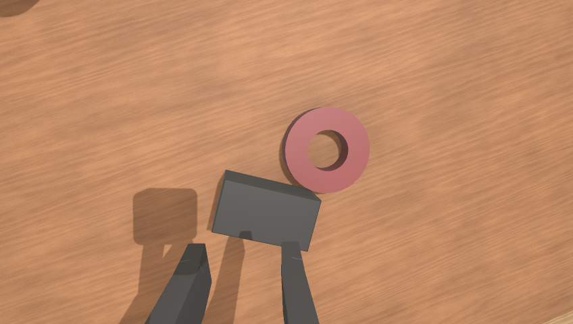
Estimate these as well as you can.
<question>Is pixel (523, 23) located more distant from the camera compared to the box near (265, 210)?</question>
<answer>yes</answer>
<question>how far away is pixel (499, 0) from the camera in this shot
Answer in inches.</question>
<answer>Close to 12.1 inches.</answer>
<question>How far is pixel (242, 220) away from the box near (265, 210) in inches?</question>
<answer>0.7 inches</answer>
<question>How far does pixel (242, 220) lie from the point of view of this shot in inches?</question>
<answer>Looks like 10.1 inches.</answer>
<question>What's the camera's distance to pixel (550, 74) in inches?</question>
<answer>Approximately 12.7 inches.</answer>
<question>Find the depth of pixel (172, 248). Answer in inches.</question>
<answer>The camera is 11.6 inches from pixel (172, 248).</answer>
